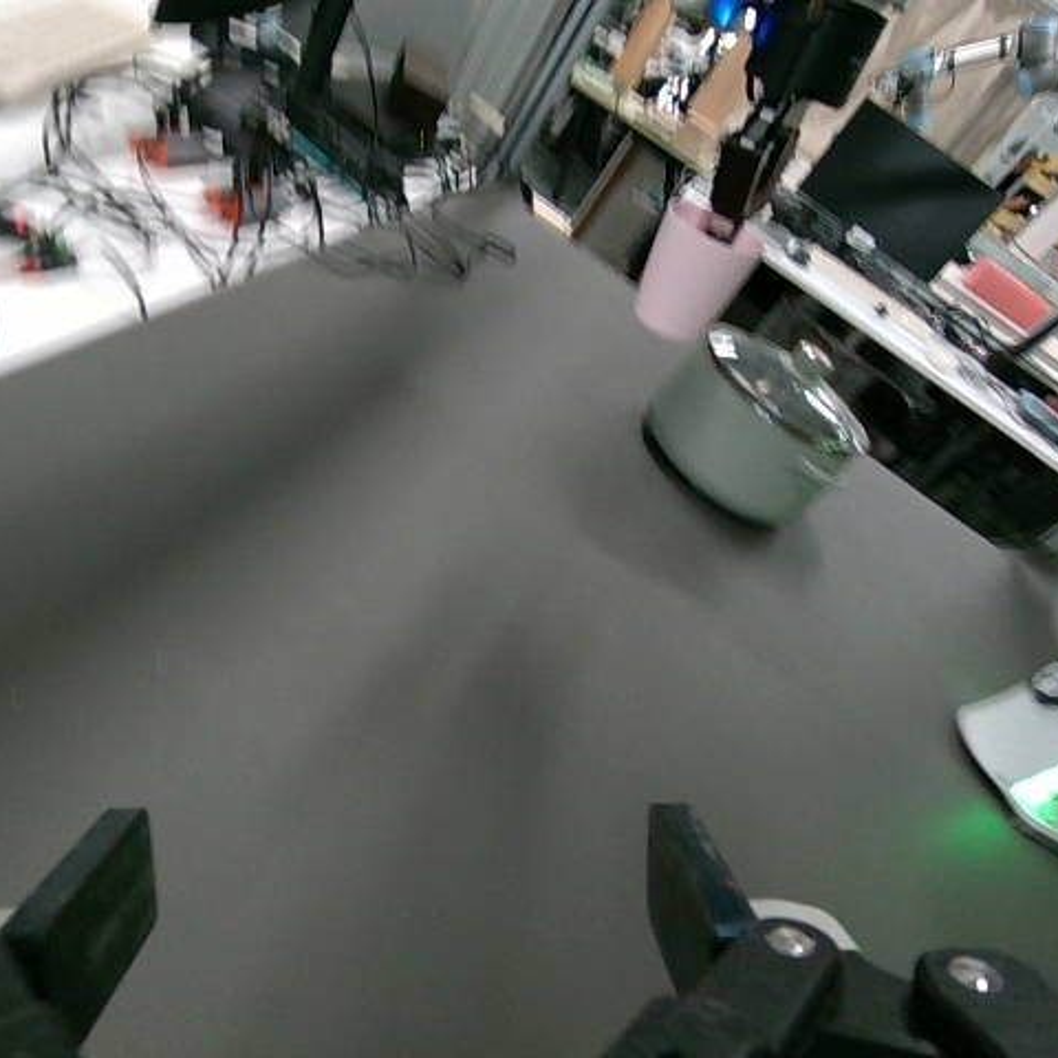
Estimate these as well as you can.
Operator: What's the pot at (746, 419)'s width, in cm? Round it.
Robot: Just about 23 cm.
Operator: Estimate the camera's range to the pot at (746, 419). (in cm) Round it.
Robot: I'd say 97 cm.
